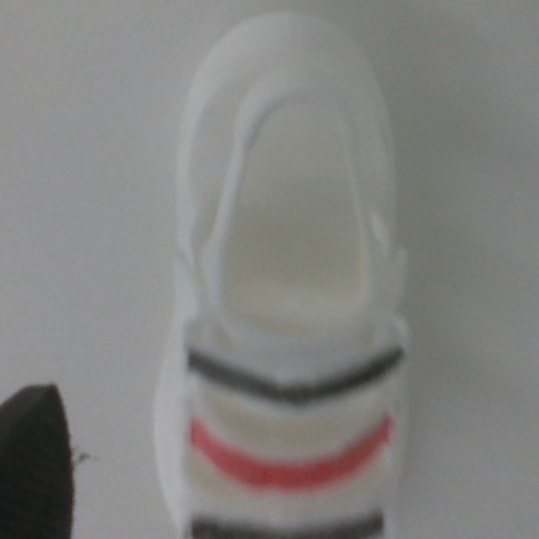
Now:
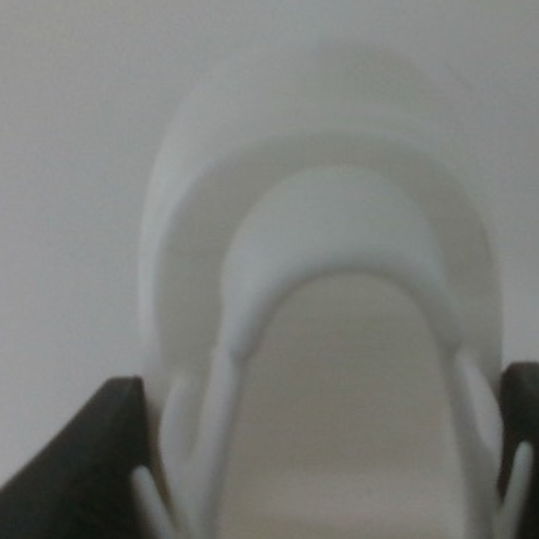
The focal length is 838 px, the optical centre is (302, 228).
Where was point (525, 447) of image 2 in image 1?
on the gripper
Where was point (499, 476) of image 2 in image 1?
on the gripper
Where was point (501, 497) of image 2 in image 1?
on the gripper
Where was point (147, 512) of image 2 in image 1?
on the gripper
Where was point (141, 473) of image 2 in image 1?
on the gripper
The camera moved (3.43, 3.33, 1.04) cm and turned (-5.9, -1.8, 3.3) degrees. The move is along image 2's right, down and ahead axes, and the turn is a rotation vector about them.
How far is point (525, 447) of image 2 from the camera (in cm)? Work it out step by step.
Same point in image 1: it moves with the camera, so can't triangulate
Estimated depth ~ 10.6 cm
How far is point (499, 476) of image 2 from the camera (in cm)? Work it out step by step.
Same point in image 1: it moves with the camera, so can't triangulate
Estimated depth ~ 12.0 cm
